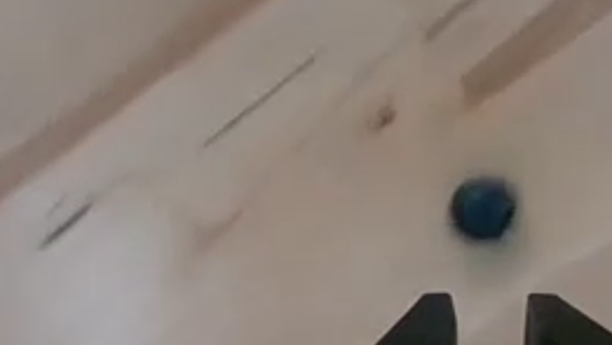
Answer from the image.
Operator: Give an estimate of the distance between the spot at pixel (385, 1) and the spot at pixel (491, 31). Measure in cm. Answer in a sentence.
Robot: The actual distance between the spot at pixel (385, 1) and the spot at pixel (491, 31) is close to 2.3 centimeters.
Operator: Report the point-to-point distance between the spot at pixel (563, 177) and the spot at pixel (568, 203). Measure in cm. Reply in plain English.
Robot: Straight-line distance, the spot at pixel (563, 177) to the spot at pixel (568, 203): 0.6 centimeters.
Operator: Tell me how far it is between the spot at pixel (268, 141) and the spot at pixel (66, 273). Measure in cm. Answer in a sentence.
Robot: The vector from the spot at pixel (268, 141) to the spot at pixel (66, 273) has a length of 5.4 centimeters.
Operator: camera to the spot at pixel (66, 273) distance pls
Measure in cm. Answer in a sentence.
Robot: The spot at pixel (66, 273) lies at roughly 17.7 centimeters from the camera.
